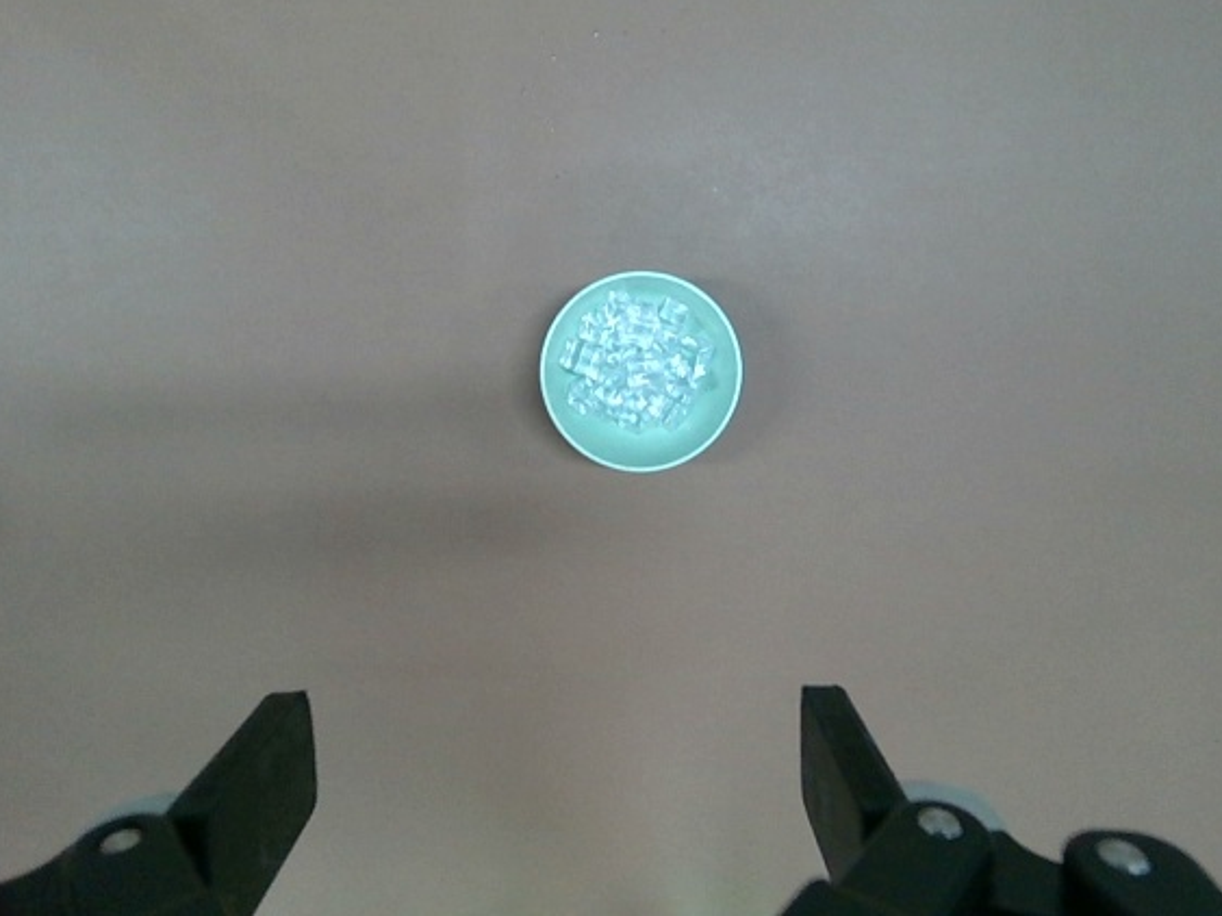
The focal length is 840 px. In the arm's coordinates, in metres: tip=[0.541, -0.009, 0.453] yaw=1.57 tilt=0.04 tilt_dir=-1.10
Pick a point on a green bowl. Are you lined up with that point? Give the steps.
Green bowl: at (615, 448)
Where the gripper would land: (611, 402)
Gap right in the picture ≈ 0.002 m
Gap up in the picture ≈ -0.032 m
Picture right, in the arm's axes = (cos(yaw), sin(yaw)) = (cos(1.57), sin(1.57)) = (0.001, 1.000)
Picture up, in the arm's axes = (-sin(yaw), cos(yaw)) = (-1.000, 0.001)
Move = gap right * picture right + gap up * picture up = 0.002 * (0.001, 1.000) + (-0.032) * (-1.000, 0.001) = (0.032, 0.002) m
New position = tip + move = (0.541, -0.009) + (0.032, 0.002) = (0.573, -0.007) m
Distance to move = sqrt(0.032^2 + 0.002^2) = 0.032 m
Lined up (within 0.02 m)? 0.032 >= 0.02, so no
